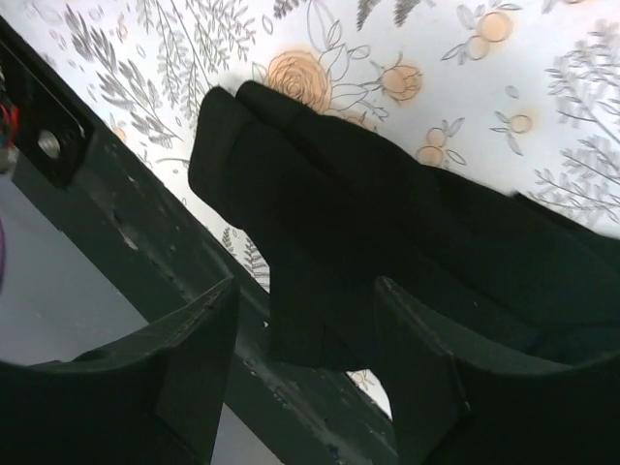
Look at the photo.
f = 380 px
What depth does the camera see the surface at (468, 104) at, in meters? The distance from the camera to the surface at (468, 104) is 0.176 m.
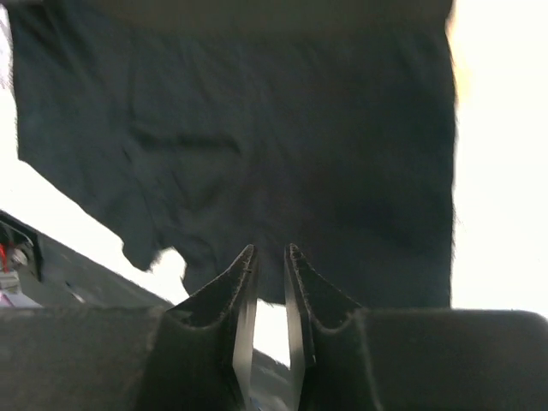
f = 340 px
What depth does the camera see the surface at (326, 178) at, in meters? The distance from the camera to the surface at (326, 178) is 0.198 m.
